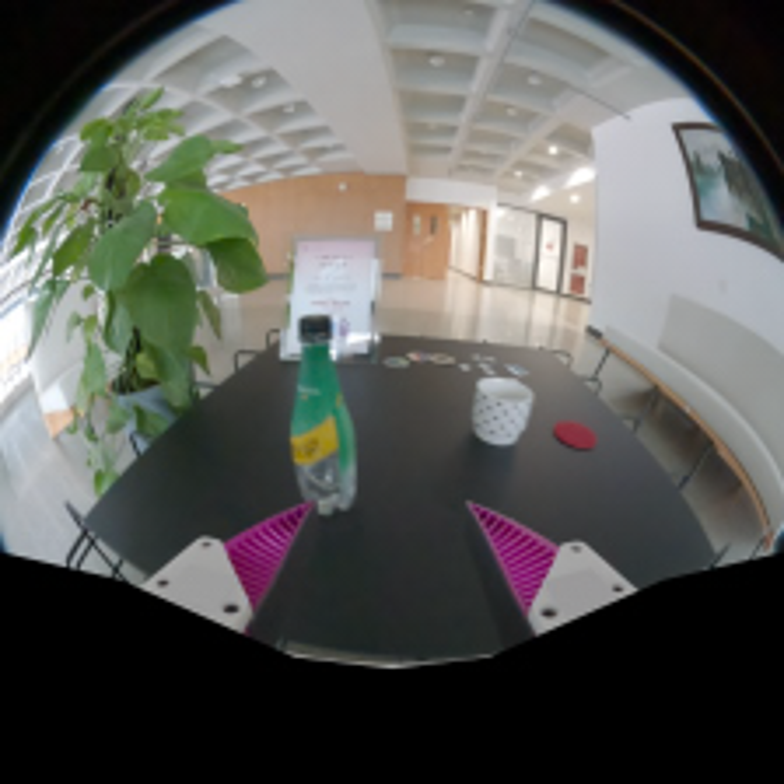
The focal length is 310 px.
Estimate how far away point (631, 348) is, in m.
1.40
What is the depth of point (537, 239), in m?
6.66
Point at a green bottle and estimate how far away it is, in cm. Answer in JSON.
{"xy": [323, 428], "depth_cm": 26.4}
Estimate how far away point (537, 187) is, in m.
5.47
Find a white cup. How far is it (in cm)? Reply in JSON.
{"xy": [502, 407], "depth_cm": 42.0}
